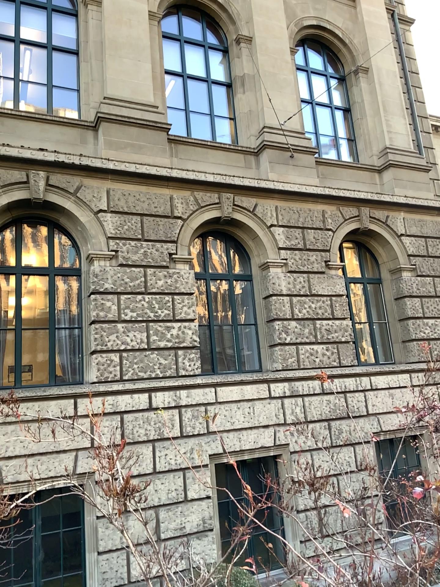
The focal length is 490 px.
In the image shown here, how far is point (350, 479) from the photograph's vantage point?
8.38 ft

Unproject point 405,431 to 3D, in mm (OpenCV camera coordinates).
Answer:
(1102, 849, 2867)

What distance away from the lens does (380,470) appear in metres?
2.61

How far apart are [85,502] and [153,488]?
27 cm

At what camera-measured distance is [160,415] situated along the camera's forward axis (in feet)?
6.84

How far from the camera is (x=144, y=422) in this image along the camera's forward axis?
2027mm

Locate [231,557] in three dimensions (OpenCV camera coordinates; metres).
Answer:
(0.05, 1.09, 1.96)

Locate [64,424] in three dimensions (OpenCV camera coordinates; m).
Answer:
(-0.62, 0.55, 1.94)

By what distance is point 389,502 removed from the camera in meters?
2.40

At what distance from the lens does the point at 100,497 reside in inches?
65.0

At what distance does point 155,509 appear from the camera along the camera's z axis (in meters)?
1.98

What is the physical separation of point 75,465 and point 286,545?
88 cm

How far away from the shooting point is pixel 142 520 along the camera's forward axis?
194 centimetres

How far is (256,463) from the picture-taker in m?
2.95
